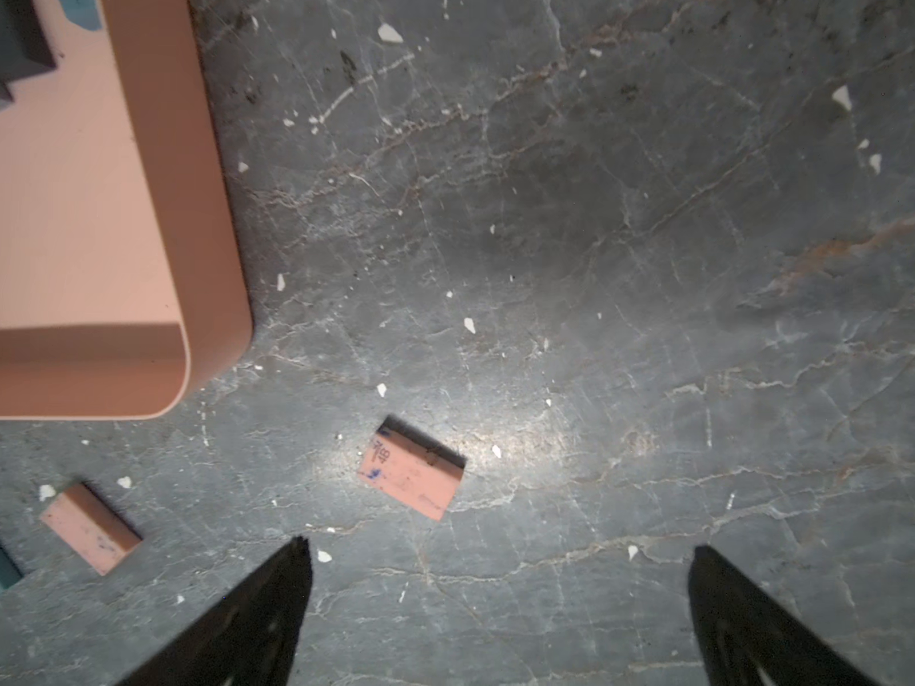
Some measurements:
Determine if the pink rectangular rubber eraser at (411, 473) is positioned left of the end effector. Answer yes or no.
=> Yes
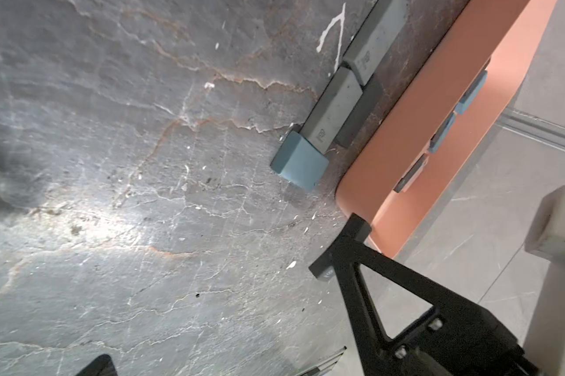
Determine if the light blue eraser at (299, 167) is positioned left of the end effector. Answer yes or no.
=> No
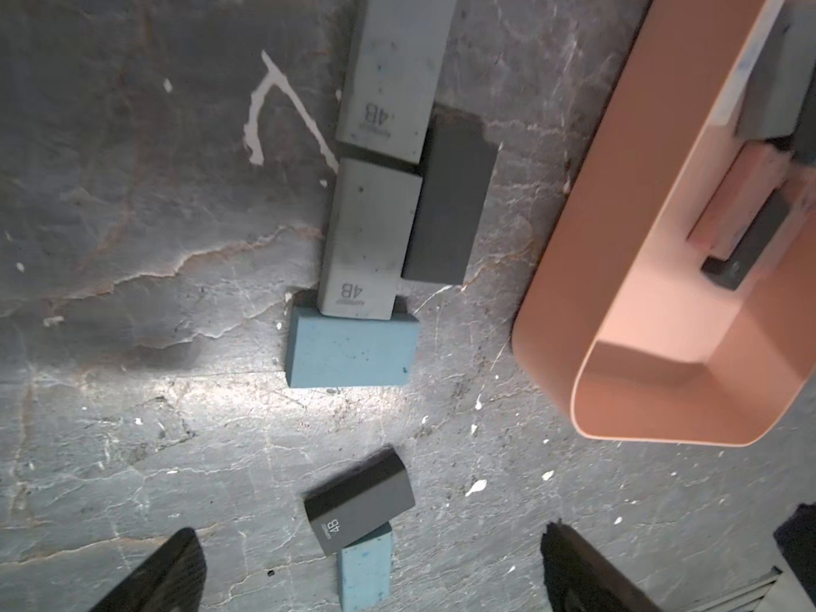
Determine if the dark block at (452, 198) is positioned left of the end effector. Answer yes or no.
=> No
